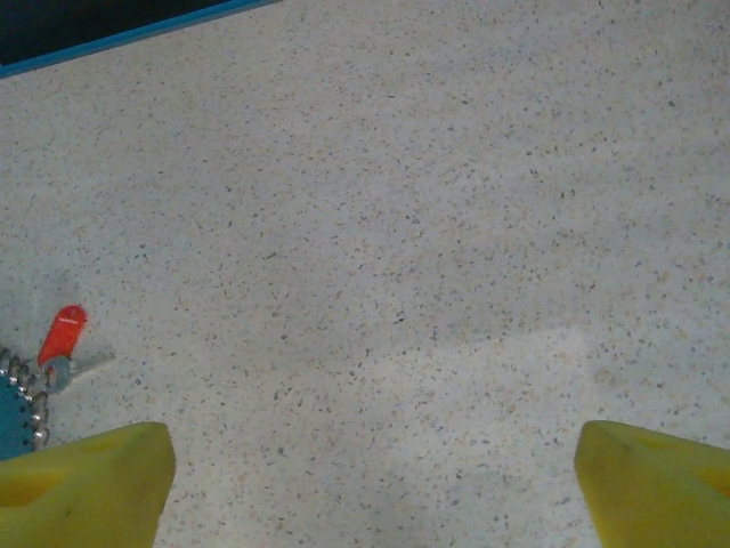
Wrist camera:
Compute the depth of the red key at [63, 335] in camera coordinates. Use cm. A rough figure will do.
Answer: 31cm.
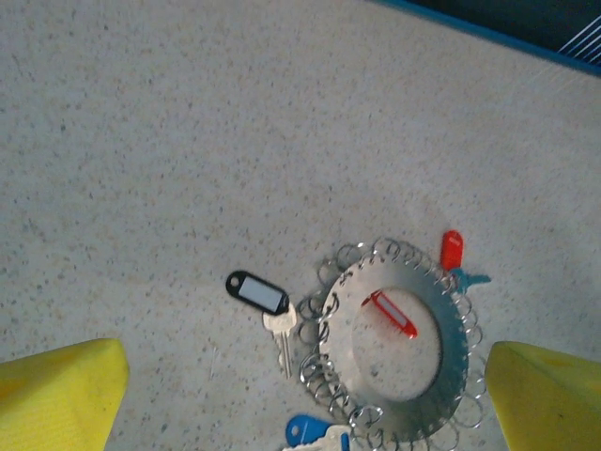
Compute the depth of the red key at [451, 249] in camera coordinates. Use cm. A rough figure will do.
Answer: 34cm.
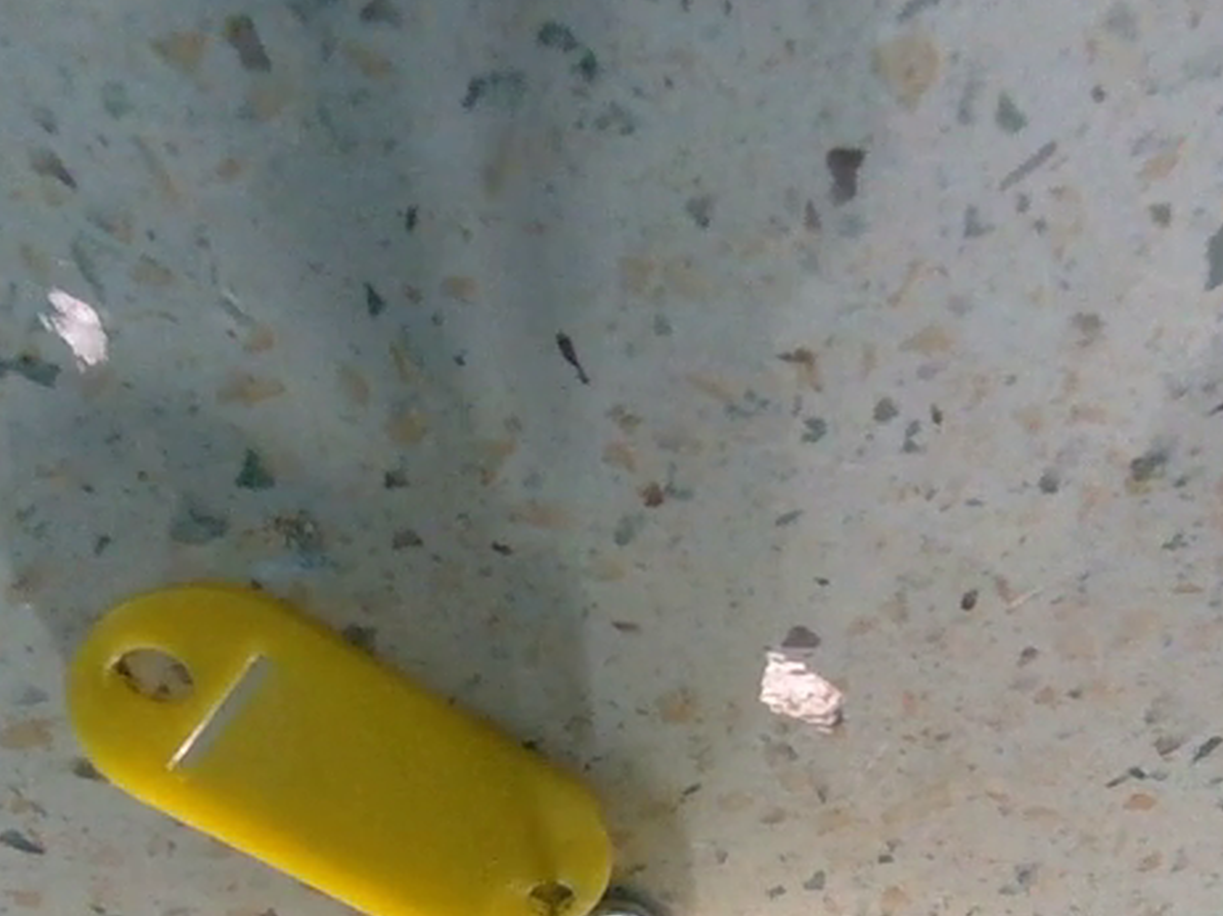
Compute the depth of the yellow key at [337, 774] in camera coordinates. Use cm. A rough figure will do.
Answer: 8cm.
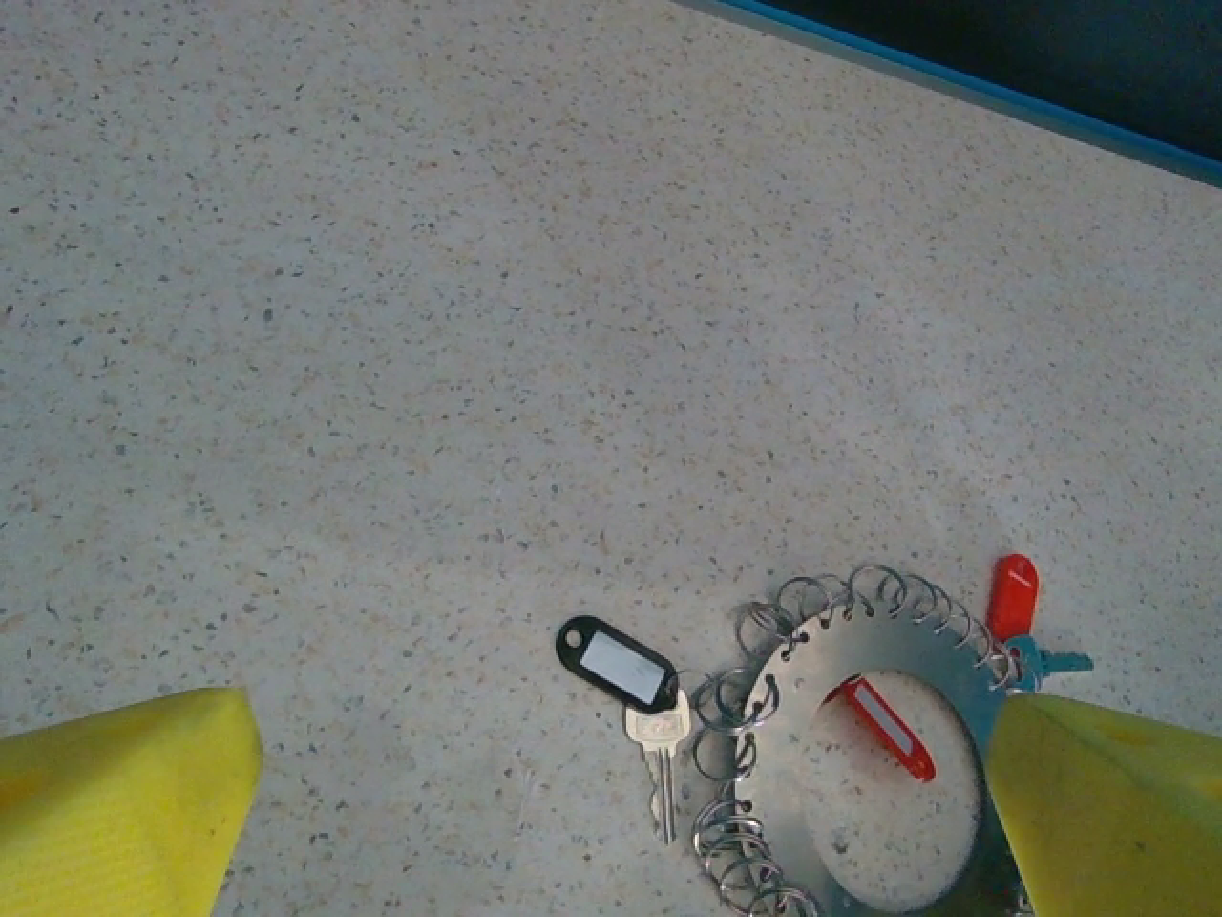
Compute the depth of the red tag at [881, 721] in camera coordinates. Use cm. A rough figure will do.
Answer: 29cm.
